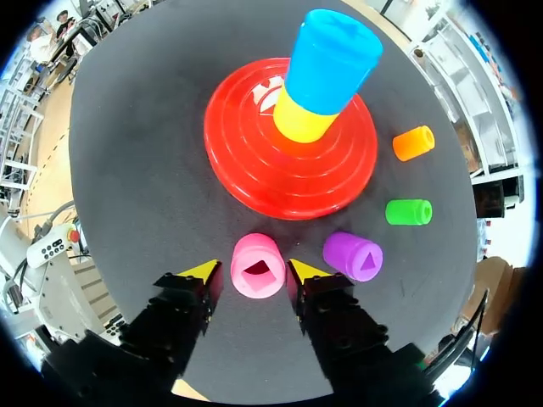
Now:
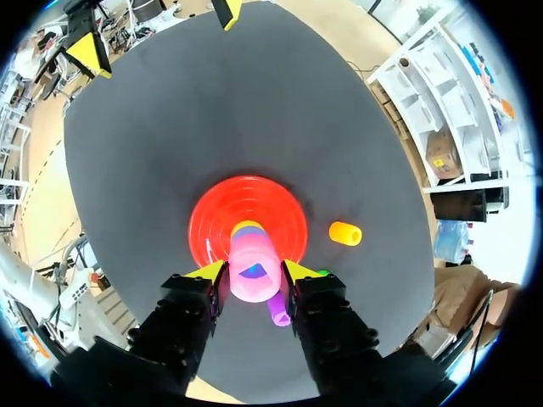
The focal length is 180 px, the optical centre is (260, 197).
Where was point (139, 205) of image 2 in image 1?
[143, 101]
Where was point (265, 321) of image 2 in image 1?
hidden
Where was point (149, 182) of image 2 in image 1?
[164, 76]
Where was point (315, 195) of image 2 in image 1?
[369, 100]
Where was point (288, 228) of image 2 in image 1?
[352, 114]
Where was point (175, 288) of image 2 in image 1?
on the gripper
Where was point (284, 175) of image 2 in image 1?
hidden
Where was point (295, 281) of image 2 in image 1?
on the gripper
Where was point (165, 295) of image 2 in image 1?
on the gripper
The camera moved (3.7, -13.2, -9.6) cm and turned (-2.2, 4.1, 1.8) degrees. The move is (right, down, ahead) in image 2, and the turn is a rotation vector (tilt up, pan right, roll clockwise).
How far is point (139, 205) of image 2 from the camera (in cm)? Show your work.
Match in image 1: (143, 101)
Lens distortion: too large to triangulate
Estimated depth ≈ 24.2 cm
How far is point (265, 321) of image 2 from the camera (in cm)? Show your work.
Match in image 1: hidden, so can't triangulate
Estimated depth ≈ 26.0 cm
